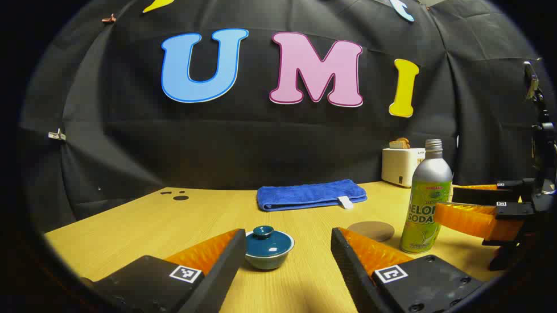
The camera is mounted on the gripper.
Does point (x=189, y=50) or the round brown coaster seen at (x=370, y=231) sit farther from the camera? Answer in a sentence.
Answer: Given point (x=189, y=50) and the round brown coaster seen at (x=370, y=231), the farther one from the lens is point (x=189, y=50).
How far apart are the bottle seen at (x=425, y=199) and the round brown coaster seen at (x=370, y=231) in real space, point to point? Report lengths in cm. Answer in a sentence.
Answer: The distance separating the bottle seen at (x=425, y=199) and the round brown coaster seen at (x=370, y=231) is roughly 15.1 cm.
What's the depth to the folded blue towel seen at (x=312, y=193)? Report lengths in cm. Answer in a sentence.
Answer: Measured from the camera, the folded blue towel seen at (x=312, y=193) is 50.8 cm away.
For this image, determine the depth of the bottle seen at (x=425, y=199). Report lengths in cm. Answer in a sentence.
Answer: The bottle seen at (x=425, y=199) lies at roughly 17.0 cm from the camera.
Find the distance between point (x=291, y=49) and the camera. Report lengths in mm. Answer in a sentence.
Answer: In camera coordinates, point (x=291, y=49) has a depth of 556 mm.
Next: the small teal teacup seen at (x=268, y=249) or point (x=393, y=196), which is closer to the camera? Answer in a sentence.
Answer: Depth-wise, of the small teal teacup seen at (x=268, y=249) and point (x=393, y=196), the nearer is the small teal teacup seen at (x=268, y=249).
